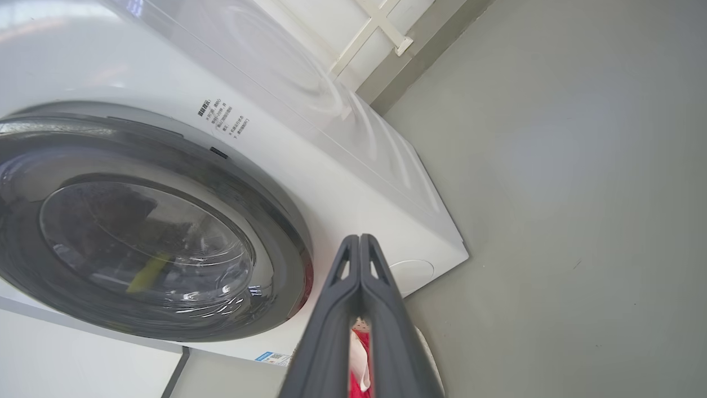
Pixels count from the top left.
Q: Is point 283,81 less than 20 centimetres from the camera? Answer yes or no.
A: No.
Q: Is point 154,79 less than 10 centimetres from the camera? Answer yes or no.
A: No.
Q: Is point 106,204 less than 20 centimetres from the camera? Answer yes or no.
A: No.
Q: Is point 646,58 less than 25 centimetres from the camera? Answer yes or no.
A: No.
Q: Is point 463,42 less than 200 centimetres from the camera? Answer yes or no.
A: Yes.
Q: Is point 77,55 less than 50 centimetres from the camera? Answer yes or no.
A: Yes.
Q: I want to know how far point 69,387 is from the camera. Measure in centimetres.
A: 105.9 centimetres.
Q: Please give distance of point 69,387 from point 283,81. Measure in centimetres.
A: 162.2 centimetres.
